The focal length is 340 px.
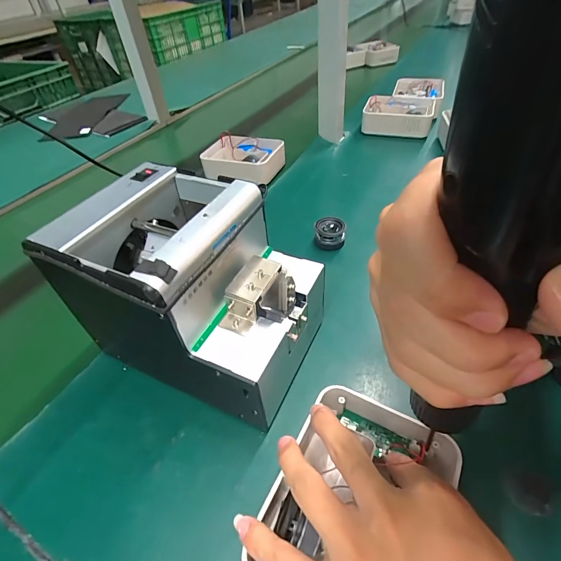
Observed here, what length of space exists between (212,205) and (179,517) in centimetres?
22.5

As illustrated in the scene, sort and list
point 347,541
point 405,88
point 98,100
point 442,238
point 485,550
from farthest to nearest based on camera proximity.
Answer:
1. point 98,100
2. point 405,88
3. point 347,541
4. point 485,550
5. point 442,238

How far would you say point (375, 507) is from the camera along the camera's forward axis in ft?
0.502

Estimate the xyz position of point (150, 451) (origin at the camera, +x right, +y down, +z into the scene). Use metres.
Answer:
(-0.105, 0.138, 0.272)

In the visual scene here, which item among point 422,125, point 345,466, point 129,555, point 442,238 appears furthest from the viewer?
point 422,125

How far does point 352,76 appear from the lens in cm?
103.8

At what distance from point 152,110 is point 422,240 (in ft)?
2.792

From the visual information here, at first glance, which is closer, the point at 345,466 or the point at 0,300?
the point at 345,466

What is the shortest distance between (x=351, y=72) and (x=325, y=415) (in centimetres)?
109.7

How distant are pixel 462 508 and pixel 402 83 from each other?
0.773 m

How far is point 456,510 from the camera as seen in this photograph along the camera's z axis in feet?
0.459

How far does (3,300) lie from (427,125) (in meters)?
0.702

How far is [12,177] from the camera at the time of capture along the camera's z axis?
0.685m

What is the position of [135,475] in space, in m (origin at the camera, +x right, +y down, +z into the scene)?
(-0.112, 0.151, 0.260)

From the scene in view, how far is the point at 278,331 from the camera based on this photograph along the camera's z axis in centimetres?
25.2

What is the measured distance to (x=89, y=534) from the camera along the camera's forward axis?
0.772 feet

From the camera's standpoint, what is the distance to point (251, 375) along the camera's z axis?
225 millimetres

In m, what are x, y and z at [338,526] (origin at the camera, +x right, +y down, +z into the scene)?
(0.027, 0.114, 0.156)

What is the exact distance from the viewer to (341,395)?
0.841ft

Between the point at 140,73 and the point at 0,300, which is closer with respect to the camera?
the point at 0,300

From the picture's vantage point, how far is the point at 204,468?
0.259m

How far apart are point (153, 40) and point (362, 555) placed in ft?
7.068

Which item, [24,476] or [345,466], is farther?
[24,476]
